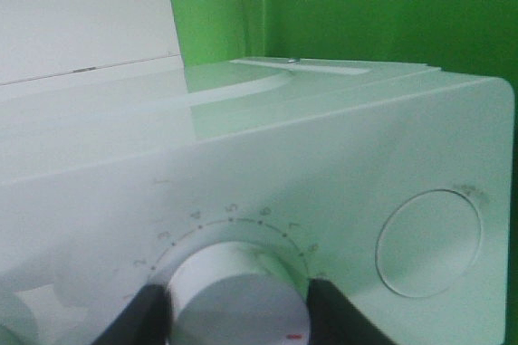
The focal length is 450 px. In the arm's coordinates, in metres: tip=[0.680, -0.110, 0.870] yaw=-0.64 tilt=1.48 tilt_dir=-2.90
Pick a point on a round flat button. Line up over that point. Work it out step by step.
Round flat button: at (427, 244)
Going straight down, the gripper lands at: (229, 318)
Error right in the image ≈ -0.012 m (measured parallel to the ground, though from here the point appears right of the landing spot)
Error up in the image ≈ -0.002 m
Image right, in the arm's axes = (cos(yaw), sin(yaw)) = (cos(-0.64), sin(-0.64)) = (0.802, -0.597)
Image up, in the arm's axes = (-sin(yaw), cos(yaw)) = (0.597, 0.802)
Move = error right × image right + error up × image up = -0.012 × (0.802, -0.597) + (-0.002) × (0.597, 0.802) = (-0.011, 0.006) m
New position = tip + move = (0.680, -0.110) + (-0.011, 0.006) = (0.669, -0.104) m
Distance to move = √((-0.011)² + 0.006²) = 0.013 m
Lined up before moving (within 0.02 m)? 0.013 < 0.02, so yes
